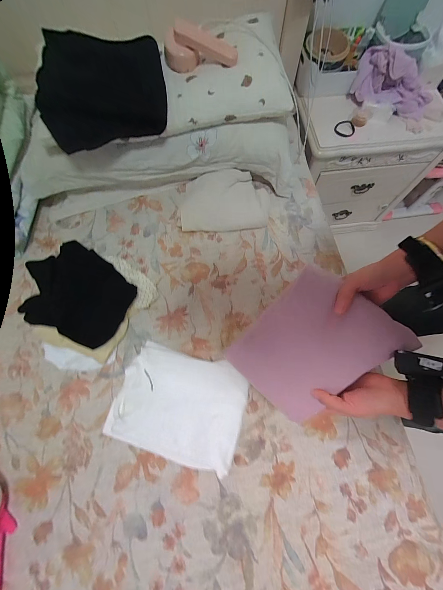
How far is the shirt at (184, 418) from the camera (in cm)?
50.6
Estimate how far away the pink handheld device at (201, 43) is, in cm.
52.2
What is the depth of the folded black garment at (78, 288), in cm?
53.5
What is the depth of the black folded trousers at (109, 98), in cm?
50.2
